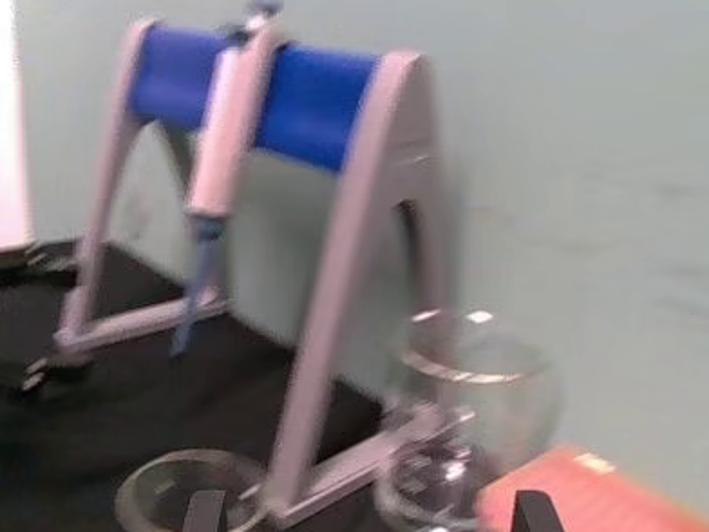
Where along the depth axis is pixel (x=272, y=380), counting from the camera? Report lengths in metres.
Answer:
0.597 m
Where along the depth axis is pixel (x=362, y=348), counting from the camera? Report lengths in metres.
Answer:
0.592 m
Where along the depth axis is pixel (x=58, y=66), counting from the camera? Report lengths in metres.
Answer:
0.935 m
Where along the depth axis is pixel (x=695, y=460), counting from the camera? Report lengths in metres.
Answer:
0.401 m
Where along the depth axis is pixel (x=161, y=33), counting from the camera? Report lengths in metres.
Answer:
0.552 m
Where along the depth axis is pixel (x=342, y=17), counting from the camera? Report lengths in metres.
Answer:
0.542 m
